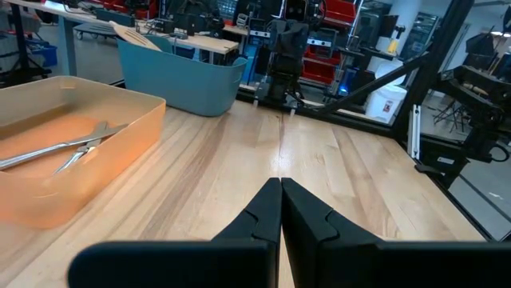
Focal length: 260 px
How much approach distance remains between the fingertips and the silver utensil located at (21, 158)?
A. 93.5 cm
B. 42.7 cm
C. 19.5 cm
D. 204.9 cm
C
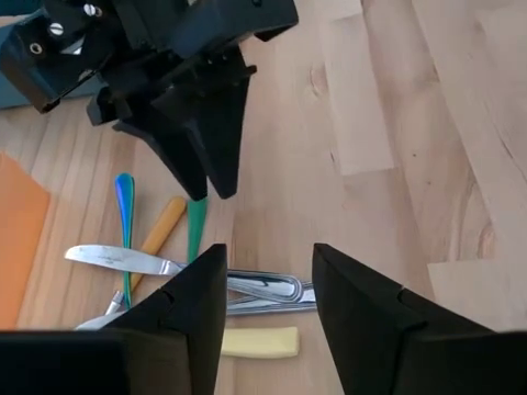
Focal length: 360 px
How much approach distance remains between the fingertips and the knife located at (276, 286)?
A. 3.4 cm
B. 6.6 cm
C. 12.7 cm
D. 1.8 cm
C
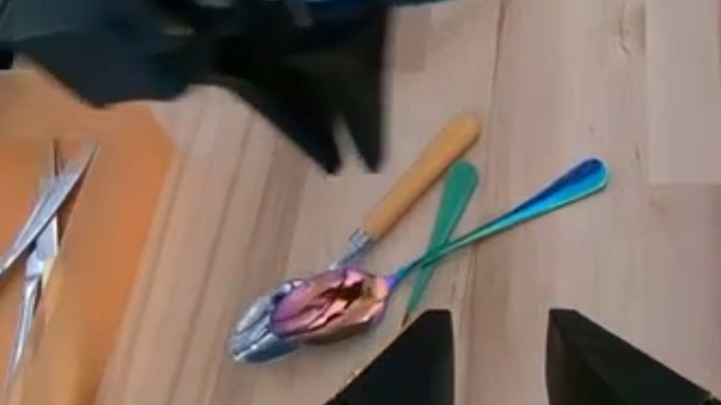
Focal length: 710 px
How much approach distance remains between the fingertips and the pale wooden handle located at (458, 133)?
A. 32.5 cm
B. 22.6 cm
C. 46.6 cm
A
